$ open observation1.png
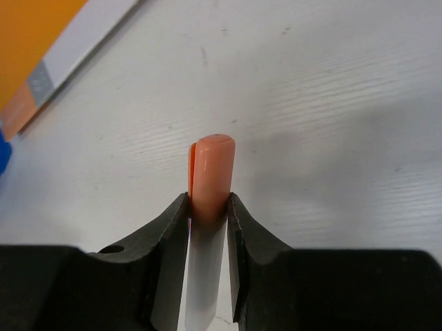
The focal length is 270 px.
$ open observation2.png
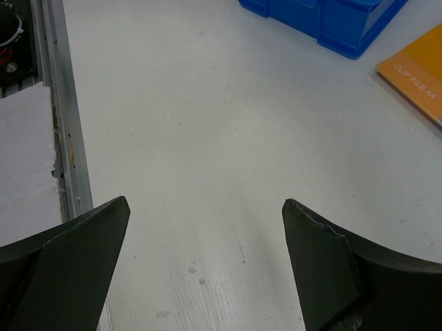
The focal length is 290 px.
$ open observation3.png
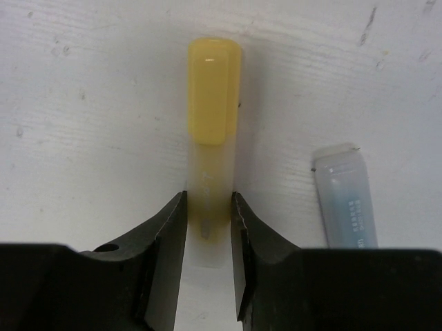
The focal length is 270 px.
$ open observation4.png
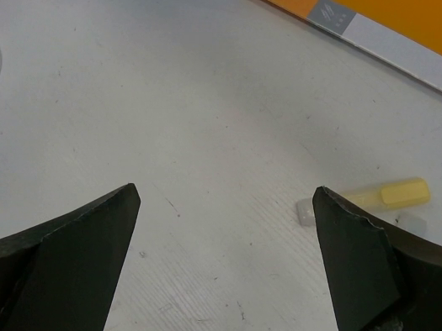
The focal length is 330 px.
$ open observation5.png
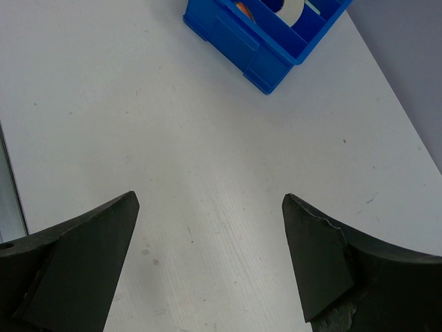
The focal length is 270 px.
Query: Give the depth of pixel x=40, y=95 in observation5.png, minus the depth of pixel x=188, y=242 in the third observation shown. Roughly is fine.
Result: 172 mm
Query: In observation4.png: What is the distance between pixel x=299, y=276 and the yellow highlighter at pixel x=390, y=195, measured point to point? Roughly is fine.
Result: 108 mm
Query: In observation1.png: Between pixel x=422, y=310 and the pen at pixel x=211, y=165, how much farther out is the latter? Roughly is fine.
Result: 92 mm
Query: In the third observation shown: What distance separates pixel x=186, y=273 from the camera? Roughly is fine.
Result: 170 mm
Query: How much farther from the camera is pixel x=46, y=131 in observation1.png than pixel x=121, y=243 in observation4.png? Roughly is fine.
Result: 188 mm
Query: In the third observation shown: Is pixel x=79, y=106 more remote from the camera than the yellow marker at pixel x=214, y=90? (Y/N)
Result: Y
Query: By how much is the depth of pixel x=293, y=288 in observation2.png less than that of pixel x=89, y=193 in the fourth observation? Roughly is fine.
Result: 56 mm
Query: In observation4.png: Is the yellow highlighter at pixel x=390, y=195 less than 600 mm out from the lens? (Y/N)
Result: Y
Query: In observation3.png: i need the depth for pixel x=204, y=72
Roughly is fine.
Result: 113 mm
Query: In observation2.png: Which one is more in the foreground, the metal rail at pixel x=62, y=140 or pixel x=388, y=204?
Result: pixel x=388, y=204
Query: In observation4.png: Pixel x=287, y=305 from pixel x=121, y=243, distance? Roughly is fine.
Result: 201 mm
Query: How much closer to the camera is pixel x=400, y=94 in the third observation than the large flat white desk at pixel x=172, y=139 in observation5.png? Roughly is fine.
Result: 239 mm
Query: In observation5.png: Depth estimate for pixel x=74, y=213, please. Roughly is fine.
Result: 291 mm
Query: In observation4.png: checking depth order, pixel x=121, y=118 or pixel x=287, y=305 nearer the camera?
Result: pixel x=287, y=305
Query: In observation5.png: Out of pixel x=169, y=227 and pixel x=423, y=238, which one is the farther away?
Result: pixel x=423, y=238
